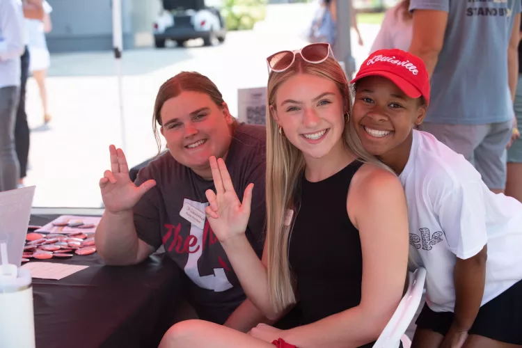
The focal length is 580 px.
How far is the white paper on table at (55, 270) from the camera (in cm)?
181.7
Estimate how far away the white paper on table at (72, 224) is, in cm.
230.5
